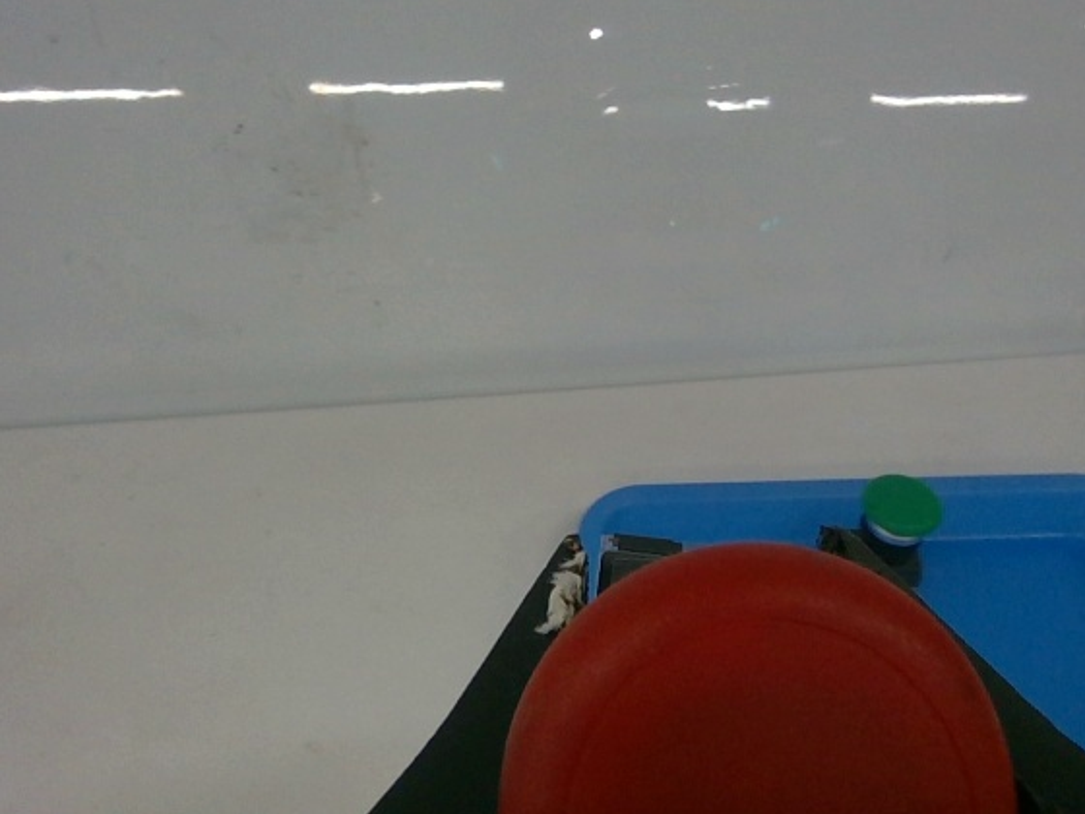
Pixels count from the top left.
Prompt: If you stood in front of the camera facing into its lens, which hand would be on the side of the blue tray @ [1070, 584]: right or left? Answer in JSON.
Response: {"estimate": "left"}

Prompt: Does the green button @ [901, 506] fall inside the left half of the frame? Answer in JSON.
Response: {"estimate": "no"}

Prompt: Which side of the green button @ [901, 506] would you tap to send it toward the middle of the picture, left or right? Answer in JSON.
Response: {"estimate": "right"}

